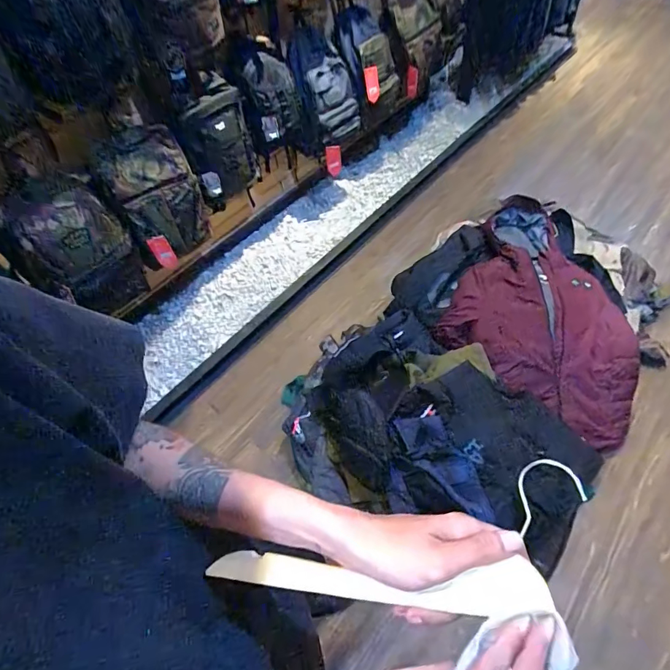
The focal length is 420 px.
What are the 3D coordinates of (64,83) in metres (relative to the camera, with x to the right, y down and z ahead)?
(-0.849, -0.789, 1.307)

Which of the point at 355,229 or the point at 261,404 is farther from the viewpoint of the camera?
the point at 355,229

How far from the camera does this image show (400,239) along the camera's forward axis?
6.445 ft

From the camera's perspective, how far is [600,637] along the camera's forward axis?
114.7 cm

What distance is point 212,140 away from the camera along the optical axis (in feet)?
5.081

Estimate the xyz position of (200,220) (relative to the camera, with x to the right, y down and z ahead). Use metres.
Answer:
(-0.522, -0.445, 1.622)

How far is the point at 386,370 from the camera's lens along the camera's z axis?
4.387ft

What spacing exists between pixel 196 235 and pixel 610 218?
192.7 centimetres

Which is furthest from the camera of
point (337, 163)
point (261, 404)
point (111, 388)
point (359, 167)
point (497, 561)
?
point (359, 167)

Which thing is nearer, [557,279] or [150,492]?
[150,492]

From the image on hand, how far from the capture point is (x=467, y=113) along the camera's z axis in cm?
250.7

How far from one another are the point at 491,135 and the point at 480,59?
0.413 metres

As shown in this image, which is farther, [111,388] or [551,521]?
[551,521]

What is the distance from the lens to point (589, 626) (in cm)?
116.2

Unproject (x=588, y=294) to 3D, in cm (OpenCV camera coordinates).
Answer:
(82.5, -13.3, 136.1)

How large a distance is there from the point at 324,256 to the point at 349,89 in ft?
2.295

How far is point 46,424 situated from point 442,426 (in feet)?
3.452

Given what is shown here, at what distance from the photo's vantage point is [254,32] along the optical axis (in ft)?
5.097

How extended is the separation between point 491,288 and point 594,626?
0.988m

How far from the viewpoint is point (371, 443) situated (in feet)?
4.259

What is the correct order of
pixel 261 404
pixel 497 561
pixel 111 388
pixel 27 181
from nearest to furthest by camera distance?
1. pixel 497 561
2. pixel 111 388
3. pixel 27 181
4. pixel 261 404

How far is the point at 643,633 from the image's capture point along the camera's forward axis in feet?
3.745

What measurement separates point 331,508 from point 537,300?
1.156 m
